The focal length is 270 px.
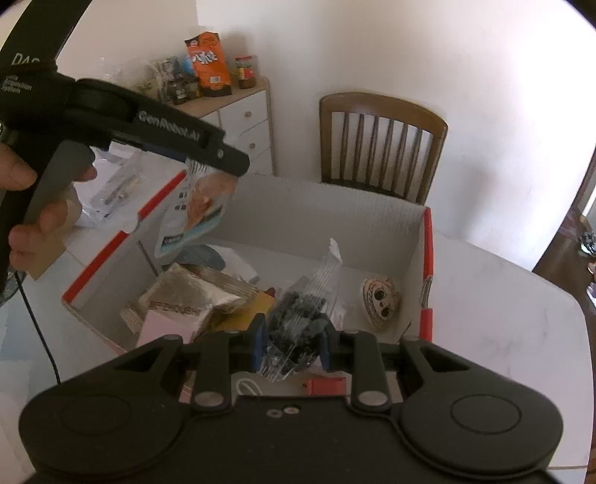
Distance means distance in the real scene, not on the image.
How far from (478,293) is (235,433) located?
349 millimetres

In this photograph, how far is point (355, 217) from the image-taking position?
0.902 feet

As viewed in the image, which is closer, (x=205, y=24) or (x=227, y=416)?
(x=227, y=416)

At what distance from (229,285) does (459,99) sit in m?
0.916

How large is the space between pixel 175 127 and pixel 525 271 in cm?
45.7

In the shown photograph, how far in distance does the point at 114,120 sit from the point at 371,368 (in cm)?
12.3

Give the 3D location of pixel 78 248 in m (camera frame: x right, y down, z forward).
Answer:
(-0.373, -0.012, 0.382)

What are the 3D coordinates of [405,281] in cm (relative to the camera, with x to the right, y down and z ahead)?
(12.2, 2.8, 27.9)

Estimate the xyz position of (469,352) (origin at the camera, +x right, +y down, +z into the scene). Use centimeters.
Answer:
(19.2, 10.5, 24.1)

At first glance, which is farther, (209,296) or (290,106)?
(290,106)

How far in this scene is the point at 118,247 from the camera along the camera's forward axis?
0.757ft

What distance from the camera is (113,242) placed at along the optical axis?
227 mm

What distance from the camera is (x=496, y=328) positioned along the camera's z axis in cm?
25.5

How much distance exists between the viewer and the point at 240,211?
324 mm

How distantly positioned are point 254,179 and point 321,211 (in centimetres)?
7.9

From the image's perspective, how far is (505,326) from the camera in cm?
25.5

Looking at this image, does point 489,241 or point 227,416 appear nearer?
point 227,416

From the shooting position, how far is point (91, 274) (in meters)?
0.203

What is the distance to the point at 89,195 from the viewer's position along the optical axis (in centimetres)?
38.6

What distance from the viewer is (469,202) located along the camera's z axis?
89.9cm

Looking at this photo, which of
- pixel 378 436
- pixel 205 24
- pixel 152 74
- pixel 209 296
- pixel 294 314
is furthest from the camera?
pixel 205 24

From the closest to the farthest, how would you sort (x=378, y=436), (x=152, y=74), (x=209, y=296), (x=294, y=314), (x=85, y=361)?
(x=378, y=436) → (x=294, y=314) → (x=209, y=296) → (x=85, y=361) → (x=152, y=74)

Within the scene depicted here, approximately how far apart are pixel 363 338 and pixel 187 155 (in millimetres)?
111
